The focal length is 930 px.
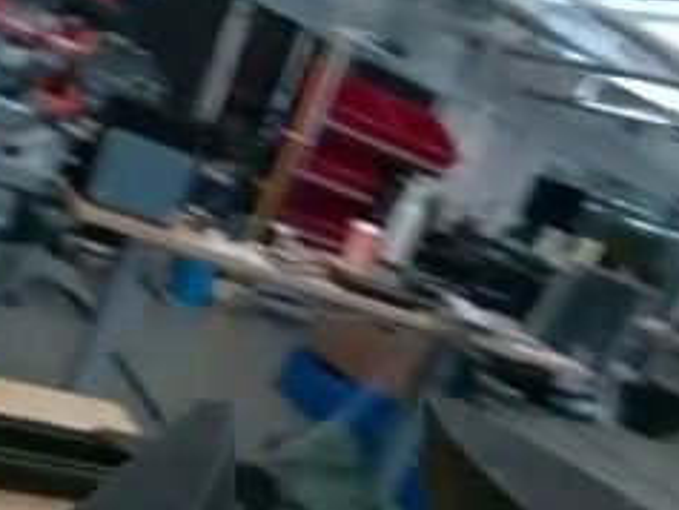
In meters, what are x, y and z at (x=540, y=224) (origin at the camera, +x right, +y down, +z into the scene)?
(1.042, -0.156, 5.060)

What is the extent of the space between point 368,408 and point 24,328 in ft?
4.020

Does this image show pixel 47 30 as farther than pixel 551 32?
No

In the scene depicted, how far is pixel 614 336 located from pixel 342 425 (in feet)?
3.744

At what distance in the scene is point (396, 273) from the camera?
2926 mm

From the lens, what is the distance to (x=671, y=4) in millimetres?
4918

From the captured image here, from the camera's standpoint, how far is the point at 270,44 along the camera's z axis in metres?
4.635

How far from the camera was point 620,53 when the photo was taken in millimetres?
5177

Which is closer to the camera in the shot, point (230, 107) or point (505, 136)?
point (230, 107)

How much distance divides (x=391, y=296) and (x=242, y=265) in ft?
1.956

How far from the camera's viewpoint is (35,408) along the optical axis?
701mm

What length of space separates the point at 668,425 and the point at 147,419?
10.305 ft

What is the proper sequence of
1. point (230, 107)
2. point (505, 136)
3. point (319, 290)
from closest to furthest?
point (319, 290) → point (230, 107) → point (505, 136)

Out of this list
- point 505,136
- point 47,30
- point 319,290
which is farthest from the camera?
point 505,136

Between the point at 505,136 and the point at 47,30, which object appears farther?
the point at 505,136

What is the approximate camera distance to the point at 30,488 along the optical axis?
1.905 ft

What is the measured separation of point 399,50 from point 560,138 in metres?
0.998

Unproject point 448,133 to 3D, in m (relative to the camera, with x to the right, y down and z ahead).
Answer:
(0.558, -0.642, 5.020)

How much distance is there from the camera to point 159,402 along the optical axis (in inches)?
121.98

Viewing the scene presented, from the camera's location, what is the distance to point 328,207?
4.804 m

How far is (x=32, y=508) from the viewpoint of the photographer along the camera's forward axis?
0.564 meters

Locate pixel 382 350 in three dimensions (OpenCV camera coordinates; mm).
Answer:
(138, 334, 3243)

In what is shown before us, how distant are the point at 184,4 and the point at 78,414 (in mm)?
4030
